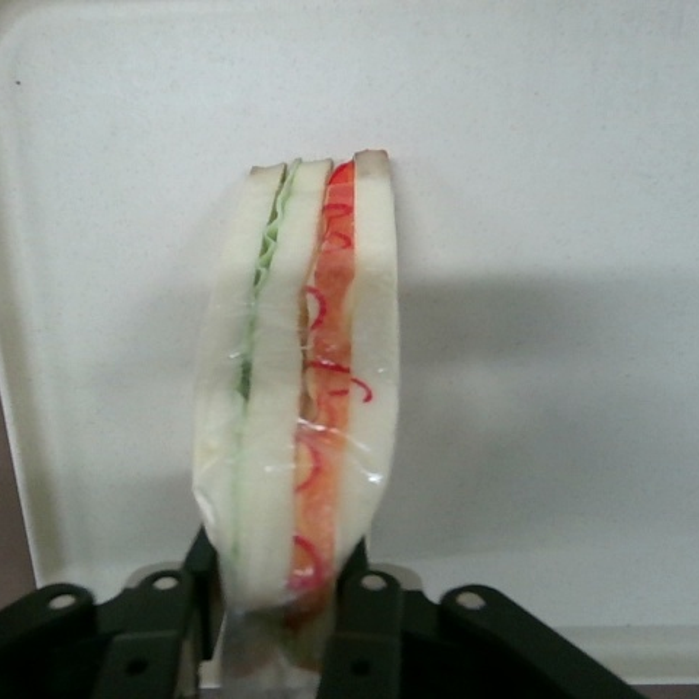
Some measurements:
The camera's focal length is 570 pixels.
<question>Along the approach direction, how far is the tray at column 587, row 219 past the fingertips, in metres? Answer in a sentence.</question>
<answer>The gripper's remaining advance to be level with the tray at column 587, row 219 is 0.044 metres.</answer>
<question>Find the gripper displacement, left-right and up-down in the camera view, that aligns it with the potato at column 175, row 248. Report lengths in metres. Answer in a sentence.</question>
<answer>This image doesn't seem to have a potato in it.</answer>
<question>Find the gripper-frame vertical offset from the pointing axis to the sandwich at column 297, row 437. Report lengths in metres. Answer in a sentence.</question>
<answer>Viewed through the wrist-mounted camera, the sandwich at column 297, row 437 is displaced vertically from the gripper's boresight by 0.040 metres up.</answer>
